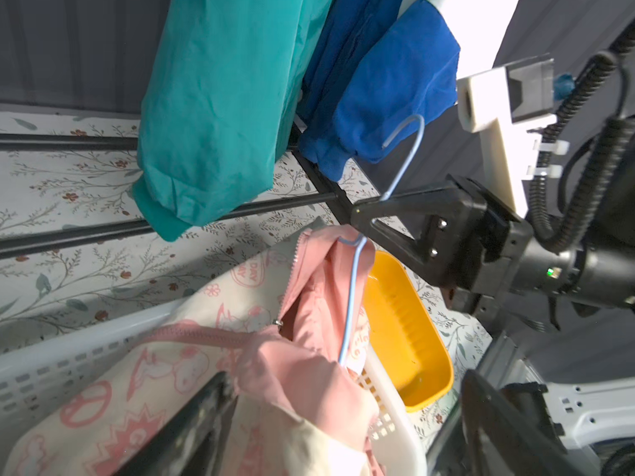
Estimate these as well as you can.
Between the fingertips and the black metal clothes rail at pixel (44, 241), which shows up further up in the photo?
the black metal clothes rail at pixel (44, 241)
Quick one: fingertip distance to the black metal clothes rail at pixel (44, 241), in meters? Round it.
0.39 m
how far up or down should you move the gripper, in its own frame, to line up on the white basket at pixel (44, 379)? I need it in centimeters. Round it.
10 cm down
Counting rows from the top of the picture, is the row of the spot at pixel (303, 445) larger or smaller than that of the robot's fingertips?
larger
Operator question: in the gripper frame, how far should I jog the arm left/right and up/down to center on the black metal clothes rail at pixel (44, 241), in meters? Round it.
0.33 m to the left and 0.07 m down
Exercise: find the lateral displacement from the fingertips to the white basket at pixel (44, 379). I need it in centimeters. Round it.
22 cm to the left
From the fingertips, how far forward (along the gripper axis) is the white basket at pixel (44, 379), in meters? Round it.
0.08 m
